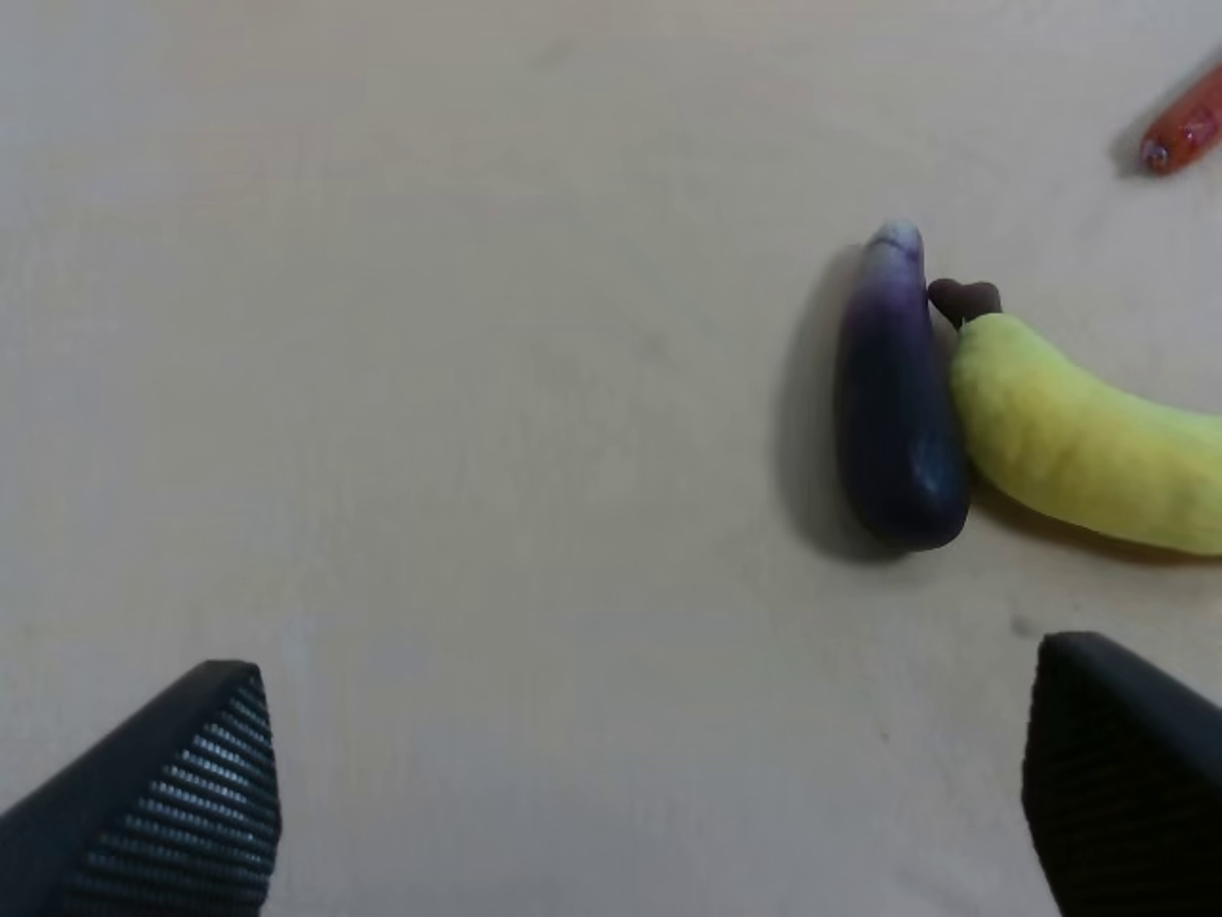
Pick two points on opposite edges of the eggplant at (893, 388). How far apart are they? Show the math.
Actual size ≈ 4.0 cm
Opposite edges: (834, 401), (946, 378)
Apparent size = √((946 − 834)² + (401 − 378)²) = 114 px
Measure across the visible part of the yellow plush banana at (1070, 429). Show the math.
Actual size ≈ 4.9 cm
Opposite edges: (1027, 506), (1099, 379)
Apparent size = √((1099 − 1027)² + (506 − 379)²) = 146 px
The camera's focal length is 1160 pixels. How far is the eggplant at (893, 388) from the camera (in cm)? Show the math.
Depth = focal length × actual size / apparent size = 1160 × 4.0 / 114 = 40.7 cm
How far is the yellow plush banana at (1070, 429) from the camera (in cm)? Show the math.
Depth = focal length × actual size / apparent size = 1160 × 4.9 / 146 = 38.9 cm
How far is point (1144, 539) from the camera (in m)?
0.399
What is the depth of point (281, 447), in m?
0.437
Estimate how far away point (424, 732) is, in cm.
37.4
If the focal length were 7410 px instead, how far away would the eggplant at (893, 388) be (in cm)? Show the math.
Depth = focal length × actual size / apparent size = 7410 × 4.0 / 114 = 260.0 cm
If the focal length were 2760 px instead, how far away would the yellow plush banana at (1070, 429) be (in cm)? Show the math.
Depth = focal length × actual size / apparent size = 2760 × 4.9 / 146 = 92.6 cm
